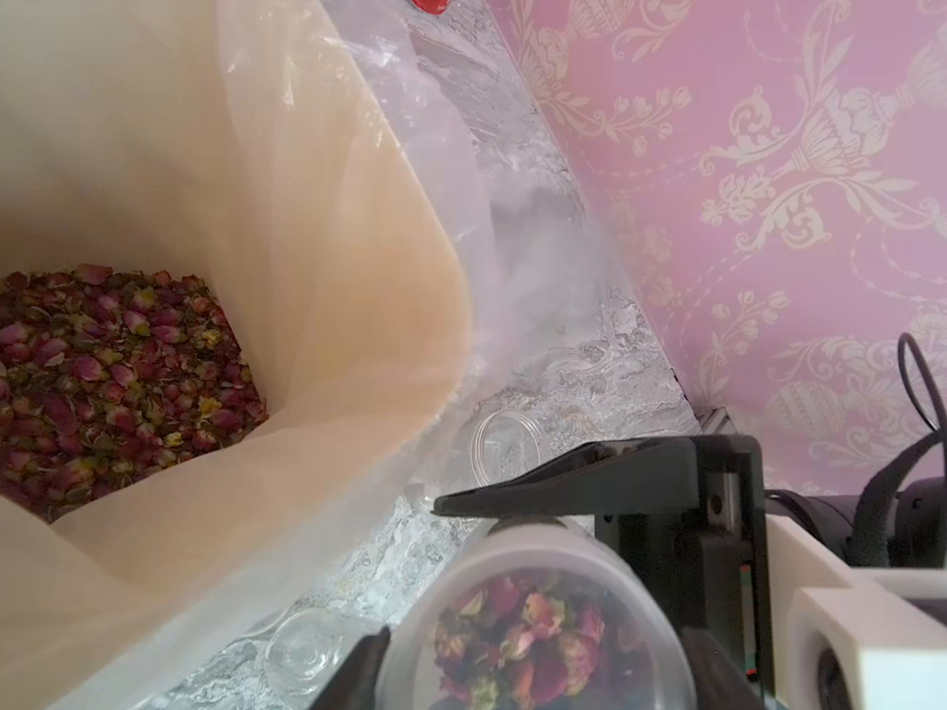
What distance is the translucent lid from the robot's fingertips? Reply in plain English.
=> 0.014 m in a straight line.
